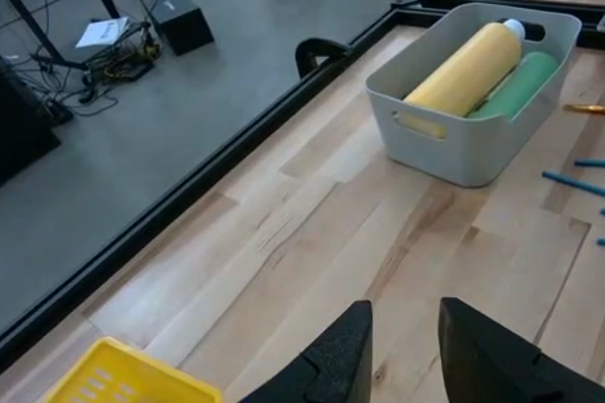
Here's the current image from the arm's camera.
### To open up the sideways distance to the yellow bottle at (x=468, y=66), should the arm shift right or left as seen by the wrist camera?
left

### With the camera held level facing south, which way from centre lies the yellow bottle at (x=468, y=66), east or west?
west

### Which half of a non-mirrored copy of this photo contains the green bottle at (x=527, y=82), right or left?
right

